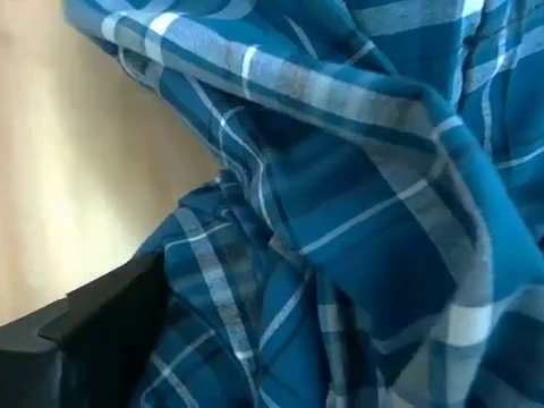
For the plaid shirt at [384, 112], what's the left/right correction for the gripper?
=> 0.6 in right
